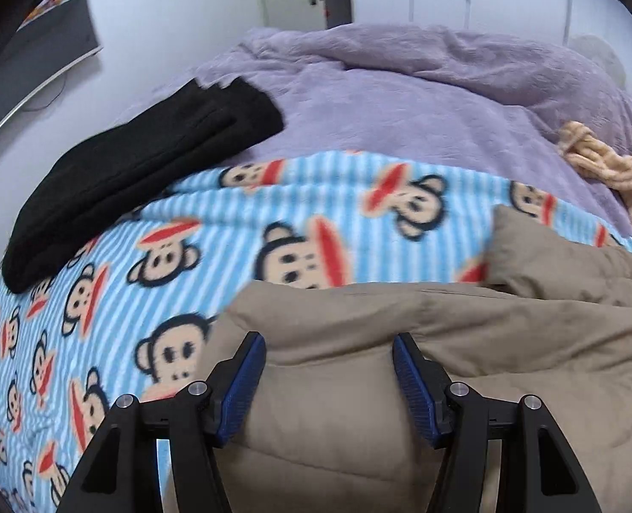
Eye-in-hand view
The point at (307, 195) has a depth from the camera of 0.215 m.
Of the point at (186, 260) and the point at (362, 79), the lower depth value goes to the point at (186, 260).
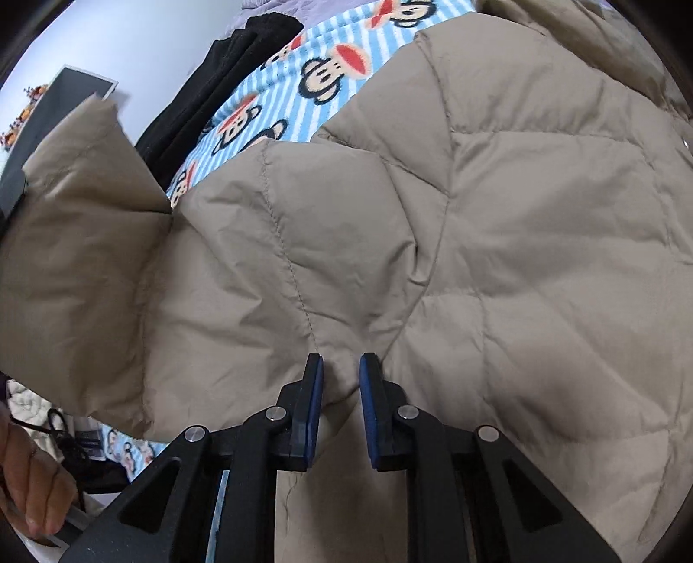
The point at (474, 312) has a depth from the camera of 0.083 m.
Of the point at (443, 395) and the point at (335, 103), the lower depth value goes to the point at (443, 395).
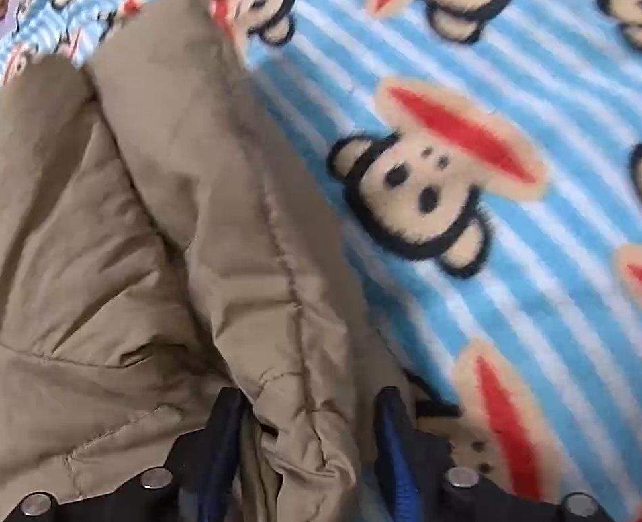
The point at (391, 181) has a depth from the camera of 0.159 m.
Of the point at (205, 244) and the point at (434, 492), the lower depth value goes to the point at (434, 492).
